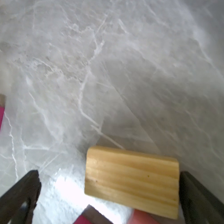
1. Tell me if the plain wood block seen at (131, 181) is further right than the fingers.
yes
